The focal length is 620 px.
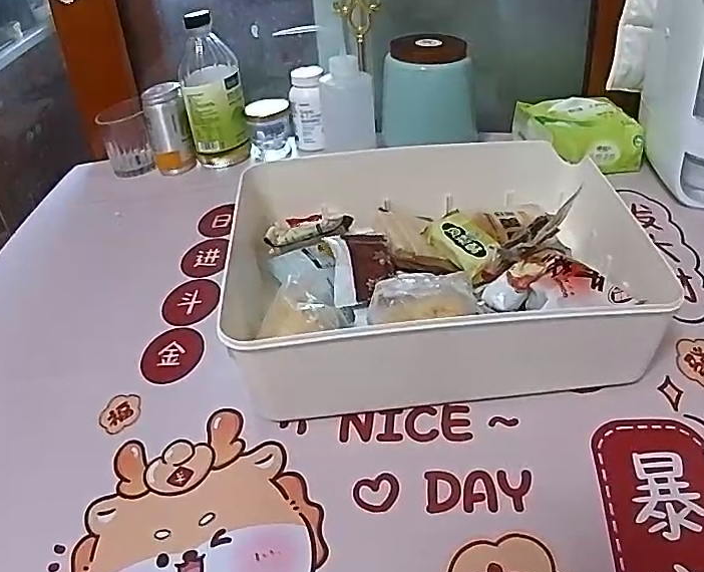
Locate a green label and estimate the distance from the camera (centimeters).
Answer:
(213, 89), 69.9 centimeters

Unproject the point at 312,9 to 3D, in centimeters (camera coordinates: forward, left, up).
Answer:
(73.6, 5.3, 35.8)

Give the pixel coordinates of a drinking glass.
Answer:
[127, 141]

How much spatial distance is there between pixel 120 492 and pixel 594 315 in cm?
34.6

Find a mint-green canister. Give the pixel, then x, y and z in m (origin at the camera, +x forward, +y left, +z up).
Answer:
(428, 89), at (0.668, -0.082, 0.223)

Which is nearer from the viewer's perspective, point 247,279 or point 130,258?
point 247,279

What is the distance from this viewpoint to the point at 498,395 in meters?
0.431

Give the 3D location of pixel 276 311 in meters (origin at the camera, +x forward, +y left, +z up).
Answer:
(0.430, 0.053, -0.017)

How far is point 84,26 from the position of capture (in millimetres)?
723

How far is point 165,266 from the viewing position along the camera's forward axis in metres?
0.610

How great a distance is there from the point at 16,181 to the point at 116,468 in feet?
2.406

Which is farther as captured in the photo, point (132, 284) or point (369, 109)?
point (369, 109)

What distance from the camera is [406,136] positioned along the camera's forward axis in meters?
0.713

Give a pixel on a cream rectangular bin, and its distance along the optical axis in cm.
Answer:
(450, 365), 40.5 cm

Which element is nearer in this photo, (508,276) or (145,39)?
(508,276)

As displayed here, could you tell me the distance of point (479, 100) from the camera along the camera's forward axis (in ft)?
2.644

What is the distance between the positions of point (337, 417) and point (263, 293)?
13.7 cm

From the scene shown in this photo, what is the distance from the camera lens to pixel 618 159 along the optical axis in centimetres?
67.4

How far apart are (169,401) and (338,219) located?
0.697ft

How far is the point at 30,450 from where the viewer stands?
438mm

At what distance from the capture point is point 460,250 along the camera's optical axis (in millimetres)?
485
